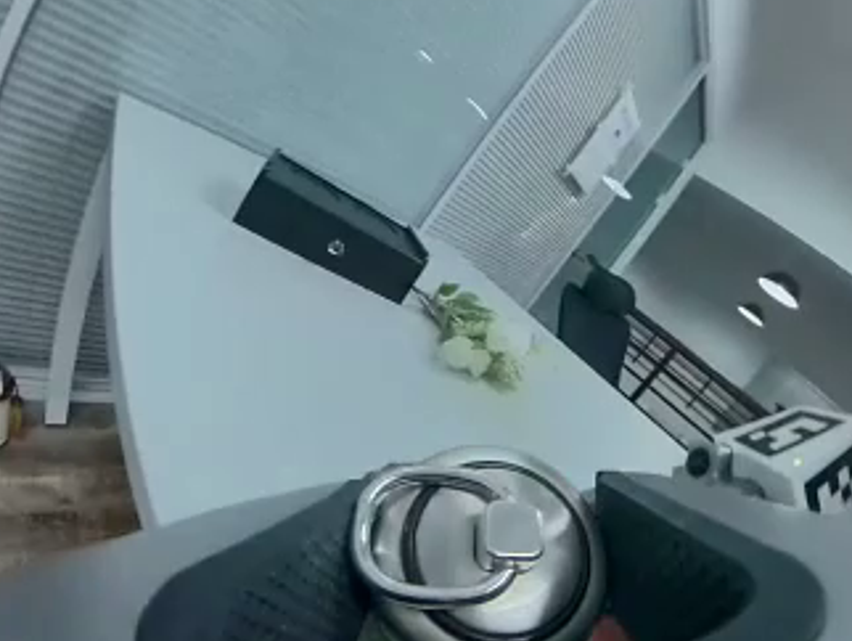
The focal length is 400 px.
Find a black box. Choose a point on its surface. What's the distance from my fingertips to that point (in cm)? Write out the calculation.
Where the fingertips would meet: pixel (510, 473), depth ≈ 11.0 cm
Black box: pixel (289, 205), depth ≈ 43.6 cm
Ahead = object depth − fingertip depth = 43.6 − 11.0 = 32.6 cm
Right of the fingertips ≈ -23.4 cm
Down from the fingertips ≈ -15.2 cm
Straight-line distance = √(ahead² + right² + down²) = √(32.6² + (-23.4)² + (-15.2)²) = 42.9 cm
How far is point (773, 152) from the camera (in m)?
2.582
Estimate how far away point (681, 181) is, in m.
2.902
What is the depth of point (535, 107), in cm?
127.9
